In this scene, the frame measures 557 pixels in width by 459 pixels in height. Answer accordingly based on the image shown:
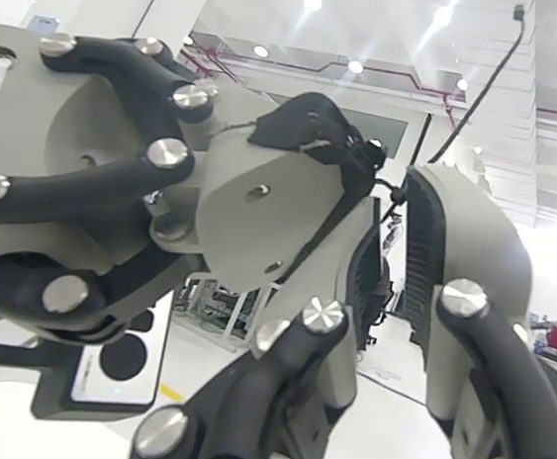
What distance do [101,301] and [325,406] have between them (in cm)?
7.0

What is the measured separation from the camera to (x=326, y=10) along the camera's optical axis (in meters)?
5.51

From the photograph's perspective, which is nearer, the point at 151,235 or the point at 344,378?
the point at 344,378

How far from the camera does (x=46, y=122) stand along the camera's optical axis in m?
0.13

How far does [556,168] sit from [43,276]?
678.2 centimetres

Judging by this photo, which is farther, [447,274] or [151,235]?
[151,235]

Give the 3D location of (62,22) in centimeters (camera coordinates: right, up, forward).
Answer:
(-85.3, 88.2, 208.0)

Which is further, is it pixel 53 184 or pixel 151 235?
pixel 151 235

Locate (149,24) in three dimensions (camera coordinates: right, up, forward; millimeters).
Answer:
(-559, 968, 2205)

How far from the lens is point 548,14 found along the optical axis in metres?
3.74

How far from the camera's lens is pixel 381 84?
6.17m

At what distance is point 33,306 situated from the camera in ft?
0.41

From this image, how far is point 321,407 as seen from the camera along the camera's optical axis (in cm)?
9.3

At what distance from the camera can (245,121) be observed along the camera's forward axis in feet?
0.48

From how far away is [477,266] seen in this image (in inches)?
3.88

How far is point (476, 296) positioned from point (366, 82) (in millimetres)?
6737

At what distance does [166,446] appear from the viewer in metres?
0.08

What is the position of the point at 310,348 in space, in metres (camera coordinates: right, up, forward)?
(0.008, -0.023, 0.089)

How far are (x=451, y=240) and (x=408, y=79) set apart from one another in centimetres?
630.8
